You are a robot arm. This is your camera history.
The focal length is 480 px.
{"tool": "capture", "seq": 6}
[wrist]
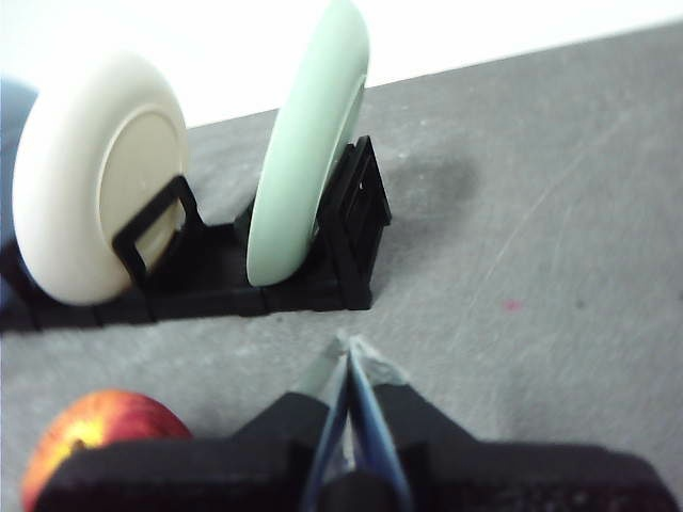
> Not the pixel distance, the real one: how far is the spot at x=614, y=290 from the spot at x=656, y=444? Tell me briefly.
Best guess: 4.0 inches.
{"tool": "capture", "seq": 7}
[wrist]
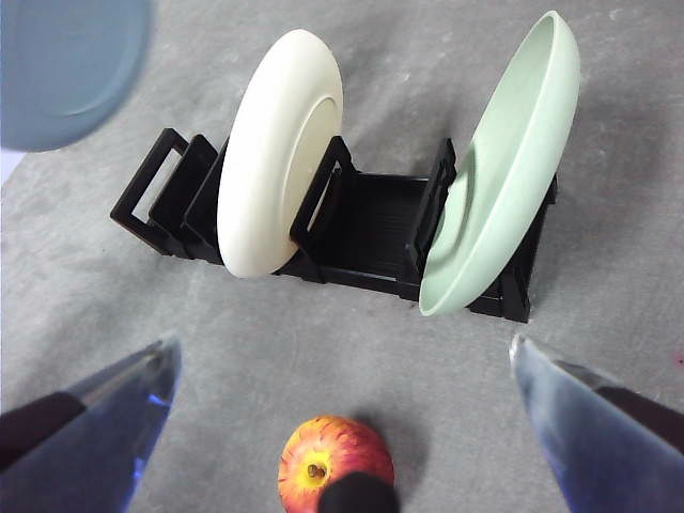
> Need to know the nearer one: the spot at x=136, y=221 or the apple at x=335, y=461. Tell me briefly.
The apple at x=335, y=461, by the look of it.
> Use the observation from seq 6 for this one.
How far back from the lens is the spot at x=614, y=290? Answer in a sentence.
The depth is 11.2 inches.
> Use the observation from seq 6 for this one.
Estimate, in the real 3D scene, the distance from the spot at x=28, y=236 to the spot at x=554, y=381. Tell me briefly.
Around 12.4 inches.
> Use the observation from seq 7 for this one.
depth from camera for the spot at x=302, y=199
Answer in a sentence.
I'd say 15.5 inches.
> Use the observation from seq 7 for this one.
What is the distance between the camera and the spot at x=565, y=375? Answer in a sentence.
The camera is 4.2 inches from the spot at x=565, y=375.
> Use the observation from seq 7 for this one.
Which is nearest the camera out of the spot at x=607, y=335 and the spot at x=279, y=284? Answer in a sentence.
I'd say the spot at x=607, y=335.
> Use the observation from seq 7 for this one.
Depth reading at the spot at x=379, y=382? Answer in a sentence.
It's about 14.8 inches away.
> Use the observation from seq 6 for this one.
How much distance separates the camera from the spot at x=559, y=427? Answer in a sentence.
Its depth is about 8.9 inches.
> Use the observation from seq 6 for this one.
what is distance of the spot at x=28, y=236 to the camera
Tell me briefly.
About 11.6 inches from the camera.
